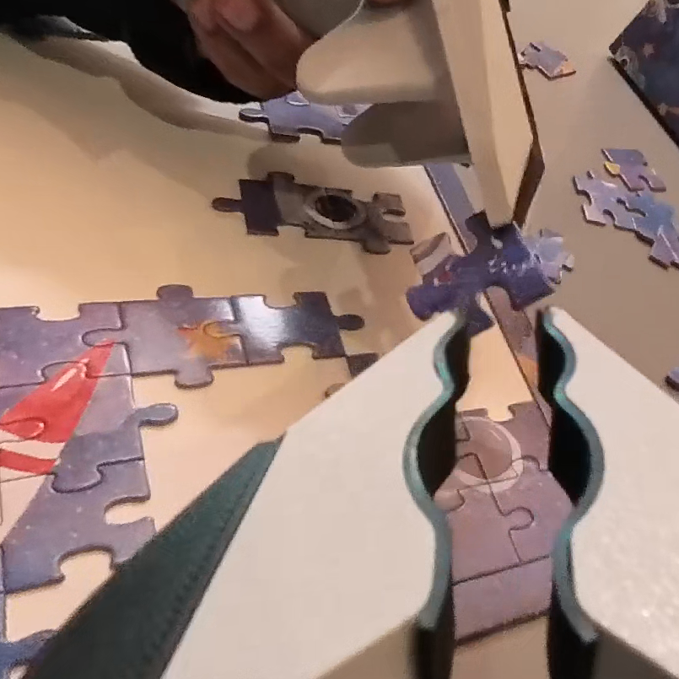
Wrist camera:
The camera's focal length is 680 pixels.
1. Is the separation between the surface at column 358, row 153 and the camera under 10cm?
No.
2. Which of the surface at column 478, row 363 and the surface at column 345, row 84 is at the greater distance from the camera?
That's the surface at column 478, row 363.
3. Calculate the distance from the surface at column 76, row 138 to the surface at column 577, row 467. In cm, please.
Just about 22.7cm.
4. I want to know how far the surface at column 577, row 467 is from the camera. In cm, please.
I'd estimate 9.5cm.
